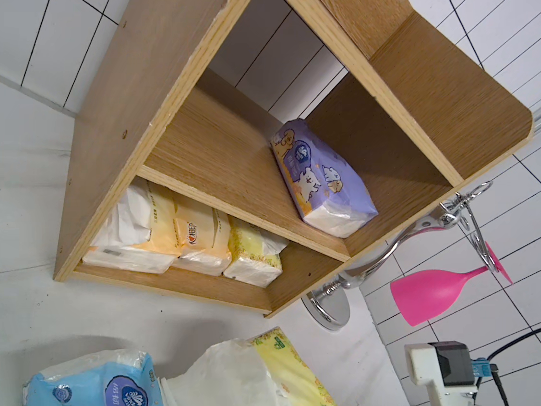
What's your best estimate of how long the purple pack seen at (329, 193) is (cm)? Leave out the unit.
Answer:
15.7
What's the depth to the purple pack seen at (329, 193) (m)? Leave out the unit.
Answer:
0.369
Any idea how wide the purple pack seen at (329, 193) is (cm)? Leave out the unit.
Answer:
8.0
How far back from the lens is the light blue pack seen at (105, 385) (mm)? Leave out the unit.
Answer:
275
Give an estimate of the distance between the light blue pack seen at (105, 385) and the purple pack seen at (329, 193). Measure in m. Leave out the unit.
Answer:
0.290
